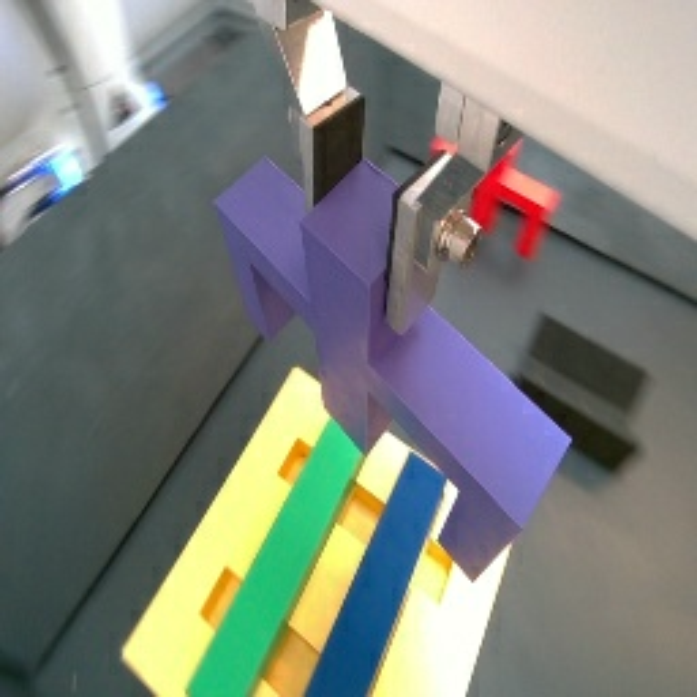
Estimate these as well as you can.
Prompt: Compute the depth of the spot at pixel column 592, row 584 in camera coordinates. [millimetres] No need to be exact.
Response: Looks like 389 mm.

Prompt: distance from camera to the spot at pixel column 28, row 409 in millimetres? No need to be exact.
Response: 358 mm.

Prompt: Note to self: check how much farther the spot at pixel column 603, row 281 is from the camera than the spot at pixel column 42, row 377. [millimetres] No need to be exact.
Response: Close to 184 mm.

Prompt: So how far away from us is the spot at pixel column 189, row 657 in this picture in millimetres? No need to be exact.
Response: The spot at pixel column 189, row 657 sits about 317 mm away.

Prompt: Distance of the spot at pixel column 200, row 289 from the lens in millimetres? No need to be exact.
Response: It's about 457 mm away.

